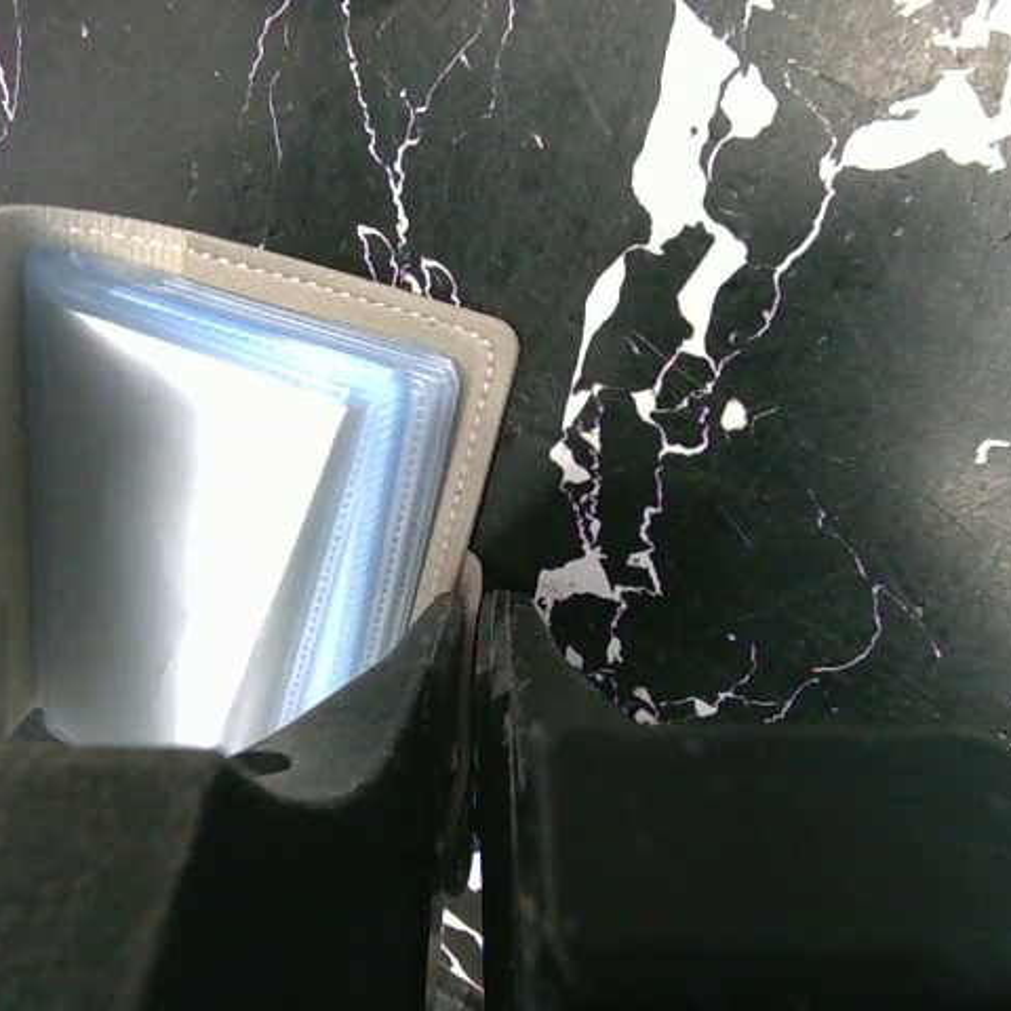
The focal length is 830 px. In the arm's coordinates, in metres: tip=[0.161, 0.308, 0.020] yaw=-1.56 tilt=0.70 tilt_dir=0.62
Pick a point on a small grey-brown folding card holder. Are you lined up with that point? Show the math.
Small grey-brown folding card holder: pixel (165, 468)
Where the gripper would land if lowered vertically: (477, 604)
Gap right in the picture ≈ -0.060 m
Gap up in the picture ≈ 0.021 m
Picture right, in the arm's axes = (cos(yaw), sin(yaw)) = (cos(-1.56), sin(-1.56)) = (0.011, -1.000)
Picture up, in the arm's axes = (-sin(yaw), cos(yaw)) = (1.000, 0.011)
Move = gap right × picture right + gap up × picture up = -0.060 × (0.011, -1.000) + 0.021 × (1.000, 0.011) = (0.020, 0.060) m
Target = tip + move = (0.161, 0.308) + (0.020, 0.060) = (0.181, 0.368) m
Length of the move = √(0.020² + 0.060²) = 0.063 m
Lined up (within 0.02 m)? 0.063 ≥ 0.02, so no
